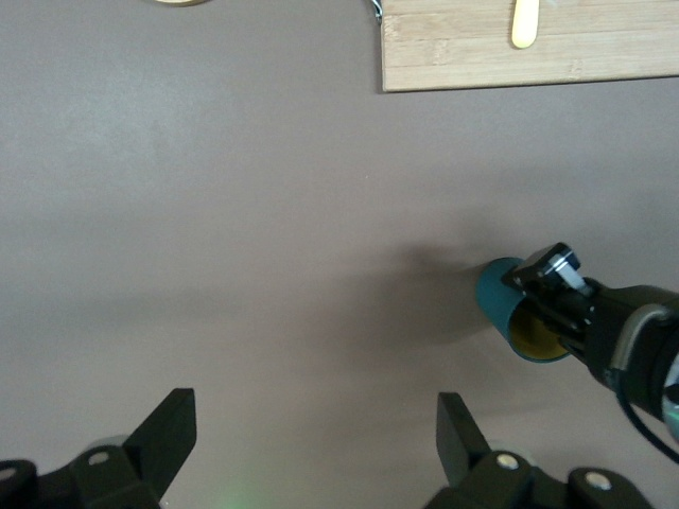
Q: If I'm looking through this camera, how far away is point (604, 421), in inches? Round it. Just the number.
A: 21
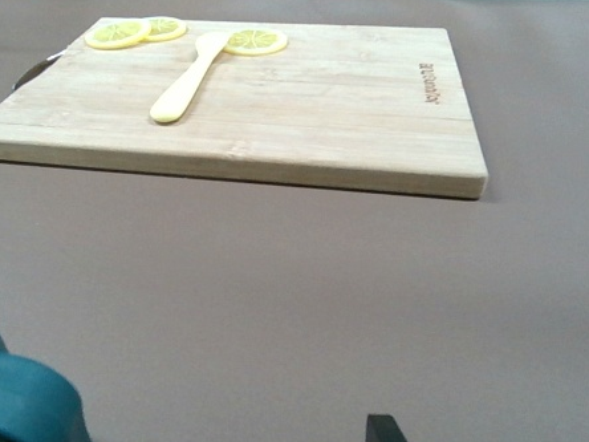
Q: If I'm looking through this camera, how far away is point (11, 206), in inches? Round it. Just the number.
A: 11
